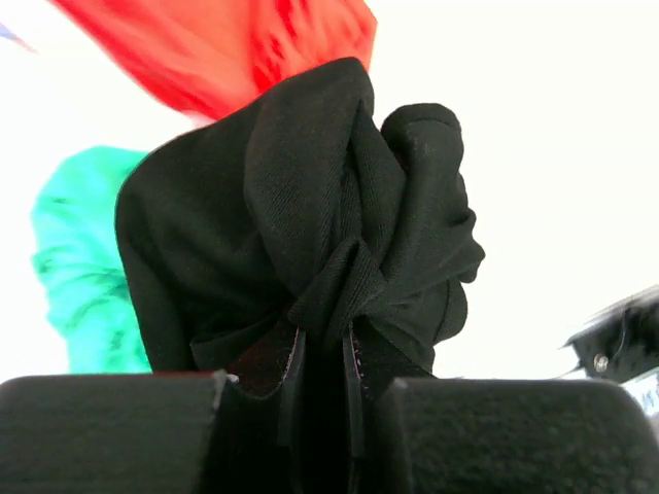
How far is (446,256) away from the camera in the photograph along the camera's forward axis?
147 mm

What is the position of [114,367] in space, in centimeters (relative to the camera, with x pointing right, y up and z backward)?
(-21.2, -11.2, -39.0)

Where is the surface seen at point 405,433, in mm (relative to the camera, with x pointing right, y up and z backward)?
(6, -15, -33)

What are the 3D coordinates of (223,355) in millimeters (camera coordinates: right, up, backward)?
(-39, -37, -146)

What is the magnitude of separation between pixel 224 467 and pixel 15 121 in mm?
655

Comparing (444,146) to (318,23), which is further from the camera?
(318,23)

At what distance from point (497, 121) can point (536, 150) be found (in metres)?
0.062

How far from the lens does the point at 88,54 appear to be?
524 mm

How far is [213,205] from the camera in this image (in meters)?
0.150

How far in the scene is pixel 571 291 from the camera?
0.498 meters

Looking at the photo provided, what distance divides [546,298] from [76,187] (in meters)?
0.536

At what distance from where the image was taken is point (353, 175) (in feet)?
0.451

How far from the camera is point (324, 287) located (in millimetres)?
110

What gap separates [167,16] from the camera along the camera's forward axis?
1.288 ft

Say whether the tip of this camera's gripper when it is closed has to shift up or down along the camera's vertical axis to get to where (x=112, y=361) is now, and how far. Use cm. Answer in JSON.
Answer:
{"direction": "down", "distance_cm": 8.8}

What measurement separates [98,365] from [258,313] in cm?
32.6

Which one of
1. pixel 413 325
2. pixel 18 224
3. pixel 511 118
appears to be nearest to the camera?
pixel 413 325

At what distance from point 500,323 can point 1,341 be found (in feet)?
2.012

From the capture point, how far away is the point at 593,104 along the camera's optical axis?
1.714 ft

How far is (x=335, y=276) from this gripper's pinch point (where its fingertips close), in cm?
3.9

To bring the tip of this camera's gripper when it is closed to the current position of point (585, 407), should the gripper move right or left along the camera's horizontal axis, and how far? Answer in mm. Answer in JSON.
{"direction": "right", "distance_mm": 22}

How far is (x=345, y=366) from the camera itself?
0.268 feet

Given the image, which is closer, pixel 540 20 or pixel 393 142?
pixel 393 142

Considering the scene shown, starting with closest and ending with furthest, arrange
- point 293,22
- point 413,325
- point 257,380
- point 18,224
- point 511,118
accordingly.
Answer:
point 257,380 → point 413,325 → point 18,224 → point 293,22 → point 511,118

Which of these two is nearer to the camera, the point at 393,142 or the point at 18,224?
the point at 393,142

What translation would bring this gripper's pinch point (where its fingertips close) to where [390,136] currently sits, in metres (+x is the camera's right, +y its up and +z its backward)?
(0.024, 0.062, -0.005)

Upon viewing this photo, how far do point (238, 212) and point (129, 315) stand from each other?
30.2 centimetres
